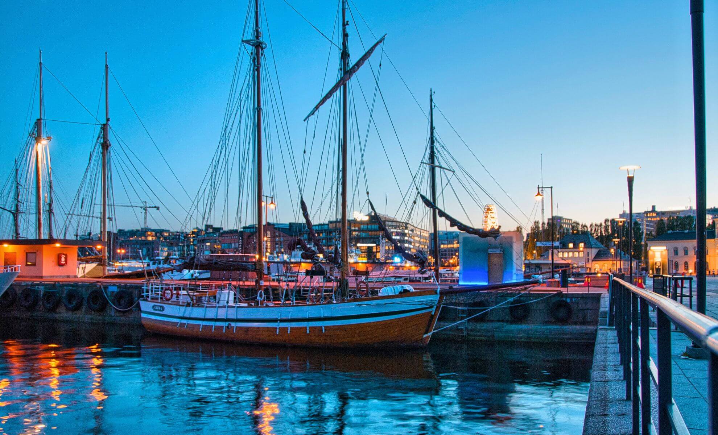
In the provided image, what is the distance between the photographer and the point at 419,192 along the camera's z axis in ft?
105

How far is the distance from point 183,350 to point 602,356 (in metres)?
21.3

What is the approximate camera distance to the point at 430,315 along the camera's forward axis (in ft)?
82.0

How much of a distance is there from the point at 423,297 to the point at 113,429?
14.3m

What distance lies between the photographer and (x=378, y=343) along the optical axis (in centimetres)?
2475

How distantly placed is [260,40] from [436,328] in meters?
21.0

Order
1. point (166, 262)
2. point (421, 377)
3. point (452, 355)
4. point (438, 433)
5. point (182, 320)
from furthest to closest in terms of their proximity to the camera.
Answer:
point (166, 262) → point (182, 320) → point (452, 355) → point (421, 377) → point (438, 433)

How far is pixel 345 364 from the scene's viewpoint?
2180cm

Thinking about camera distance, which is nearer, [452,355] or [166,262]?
[452,355]

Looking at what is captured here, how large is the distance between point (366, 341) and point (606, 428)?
19.8 meters

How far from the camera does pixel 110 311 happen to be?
124ft

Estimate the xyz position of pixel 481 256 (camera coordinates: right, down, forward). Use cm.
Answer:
(747, 239, 3309)

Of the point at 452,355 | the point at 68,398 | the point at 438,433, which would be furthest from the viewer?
the point at 452,355

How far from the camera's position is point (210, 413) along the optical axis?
47.6 feet

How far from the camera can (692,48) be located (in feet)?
30.6

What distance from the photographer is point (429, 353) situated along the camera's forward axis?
24.8m

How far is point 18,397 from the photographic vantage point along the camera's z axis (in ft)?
52.5

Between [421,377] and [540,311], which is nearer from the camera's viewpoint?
[421,377]

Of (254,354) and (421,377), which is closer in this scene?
(421,377)

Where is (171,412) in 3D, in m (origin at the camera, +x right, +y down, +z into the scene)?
(-5.08, 5.30, 14.67)

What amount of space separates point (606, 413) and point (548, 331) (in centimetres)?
2326

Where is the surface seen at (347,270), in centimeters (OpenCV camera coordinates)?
(-58, 262, 2670)

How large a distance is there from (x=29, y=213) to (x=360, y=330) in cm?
6409
